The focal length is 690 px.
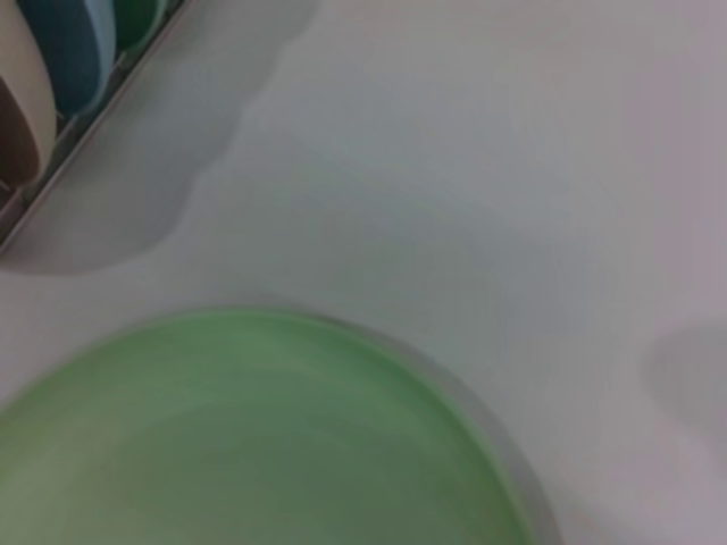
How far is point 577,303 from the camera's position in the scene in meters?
0.24

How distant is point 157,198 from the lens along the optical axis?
0.27 meters

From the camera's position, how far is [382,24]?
29.9cm

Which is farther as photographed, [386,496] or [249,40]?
[249,40]

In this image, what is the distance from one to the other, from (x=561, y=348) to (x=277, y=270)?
0.347 feet

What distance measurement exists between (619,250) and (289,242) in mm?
121

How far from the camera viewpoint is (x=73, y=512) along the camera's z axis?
22.3cm

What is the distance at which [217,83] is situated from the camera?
0.967 ft

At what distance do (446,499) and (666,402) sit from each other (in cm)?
8.0

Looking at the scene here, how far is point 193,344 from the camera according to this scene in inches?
9.36

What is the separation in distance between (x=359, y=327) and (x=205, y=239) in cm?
7.1

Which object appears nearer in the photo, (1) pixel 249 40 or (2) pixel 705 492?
(2) pixel 705 492

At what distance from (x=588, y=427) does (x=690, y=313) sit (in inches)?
2.15

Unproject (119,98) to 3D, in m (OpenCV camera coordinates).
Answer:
(-0.107, -0.075, 0.296)

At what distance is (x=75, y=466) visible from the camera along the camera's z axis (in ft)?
0.75

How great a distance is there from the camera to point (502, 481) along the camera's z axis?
219mm

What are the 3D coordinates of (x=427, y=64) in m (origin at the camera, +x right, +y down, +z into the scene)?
(0.024, -0.088, 0.288)

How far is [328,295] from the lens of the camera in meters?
0.25

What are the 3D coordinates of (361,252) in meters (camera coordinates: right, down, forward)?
(-0.004, -0.008, 0.257)

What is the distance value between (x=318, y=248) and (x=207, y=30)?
0.12m
